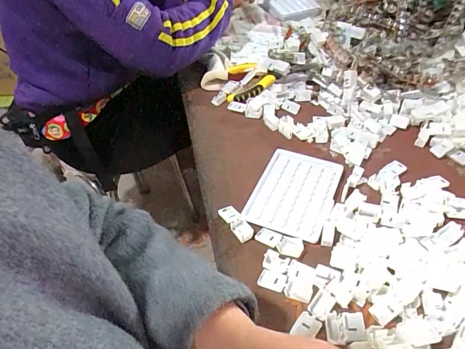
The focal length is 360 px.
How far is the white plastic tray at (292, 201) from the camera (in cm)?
45.4
